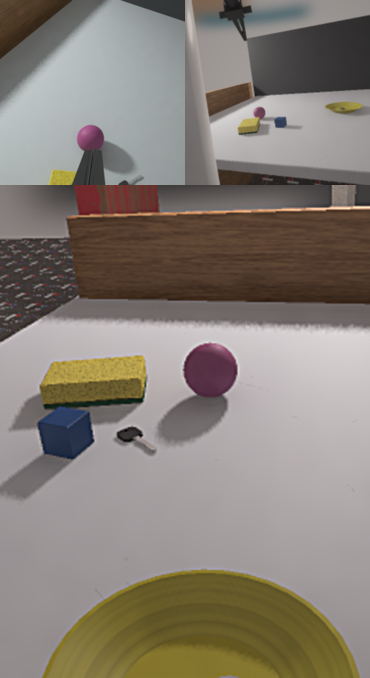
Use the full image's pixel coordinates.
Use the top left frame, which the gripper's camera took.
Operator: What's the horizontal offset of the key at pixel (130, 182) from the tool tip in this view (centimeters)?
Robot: right by 4.6 centimeters
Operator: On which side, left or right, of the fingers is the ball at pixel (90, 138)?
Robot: left
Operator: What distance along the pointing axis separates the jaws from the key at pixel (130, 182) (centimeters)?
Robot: around 24.6 centimeters
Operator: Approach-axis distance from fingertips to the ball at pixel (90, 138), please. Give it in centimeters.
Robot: around 27.5 centimeters
